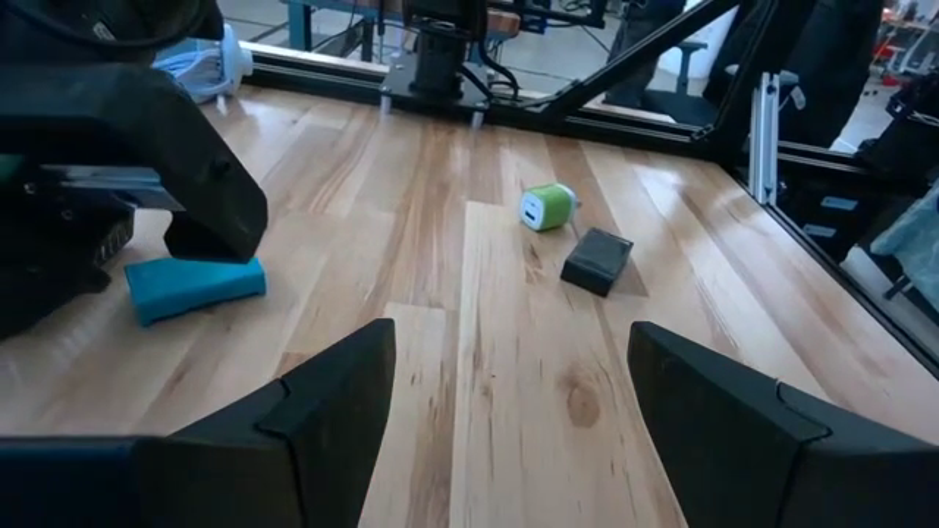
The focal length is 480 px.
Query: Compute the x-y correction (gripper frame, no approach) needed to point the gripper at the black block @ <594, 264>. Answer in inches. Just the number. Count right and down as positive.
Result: 2.9, 2.1
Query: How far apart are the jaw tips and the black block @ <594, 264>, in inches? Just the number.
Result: 9.0
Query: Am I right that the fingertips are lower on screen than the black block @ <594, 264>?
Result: yes
